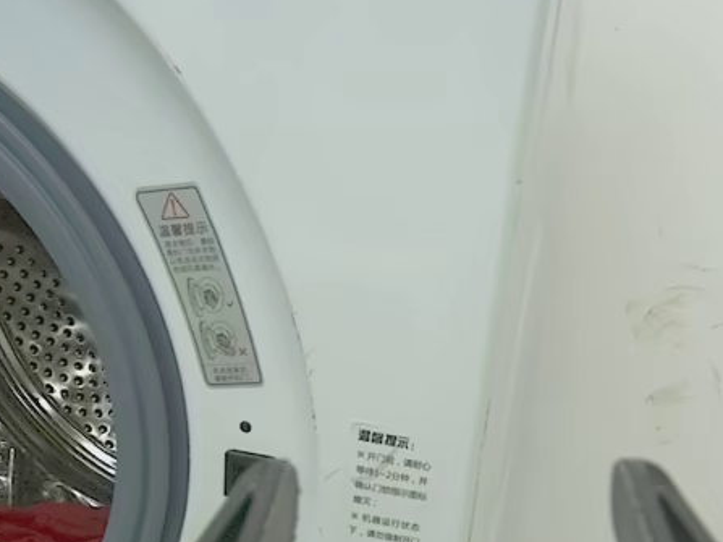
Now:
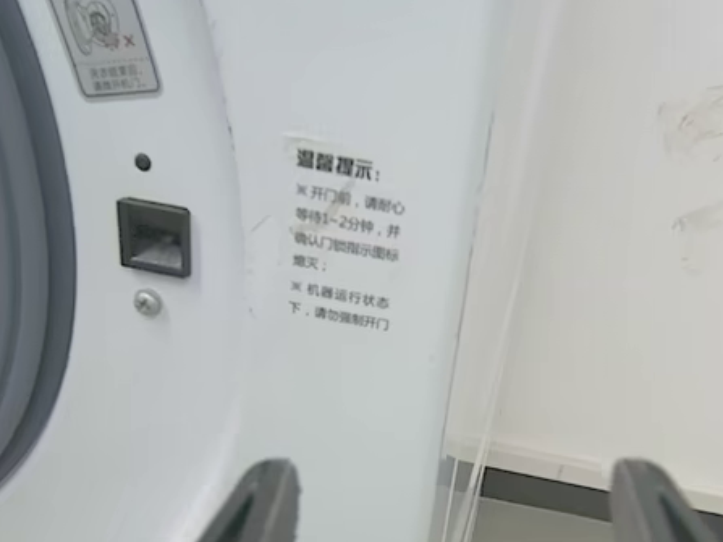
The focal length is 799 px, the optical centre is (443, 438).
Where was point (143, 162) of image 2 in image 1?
[245, 426]
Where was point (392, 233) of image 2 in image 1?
[422, 482]
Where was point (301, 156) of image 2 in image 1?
[362, 433]
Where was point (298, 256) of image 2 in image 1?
[356, 496]
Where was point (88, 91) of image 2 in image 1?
[210, 381]
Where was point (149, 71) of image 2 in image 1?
[255, 371]
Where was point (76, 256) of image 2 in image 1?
[188, 486]
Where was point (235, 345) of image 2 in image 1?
out of view
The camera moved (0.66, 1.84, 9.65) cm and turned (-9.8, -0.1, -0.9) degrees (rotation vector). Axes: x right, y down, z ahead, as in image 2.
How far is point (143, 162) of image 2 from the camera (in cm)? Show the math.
Match in image 1: (245, 426)
Lens distortion: small
Corrected for the turn = (245, 426) rotated by (9.8, 0.1, 0.9) degrees = (244, 284)
Shift in y = 284 - 162 = 122 px
Pixels from centre = 284 - 438 = -154 px
Depth = (focal length * move down - pixels from centre * move ahead) / shift = (799 * 1.84 - (-154) * 9.65) / 122 = (1470.16 - (-1486.1)) / 122 = 2956.26 / 122 = 24.2 cm
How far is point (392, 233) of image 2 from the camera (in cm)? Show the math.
Match in image 1: (422, 482)
Lens distortion: small
Corrected for the turn = (422, 482) rotated by (9.8, 0.1, 0.9) degrees = (424, 345)
Shift in y = 345 - 233 = 112 px
Pixels from centre = 345 - 438 = -93 px
Depth = (focal length * move down - pixels from centre * move ahead) / shift = (799 * 1.84 - (-93) * 9.65) / 112 = (1470.16 - (-897.45)) / 112 = 2367.61 / 112 = 21.1 cm
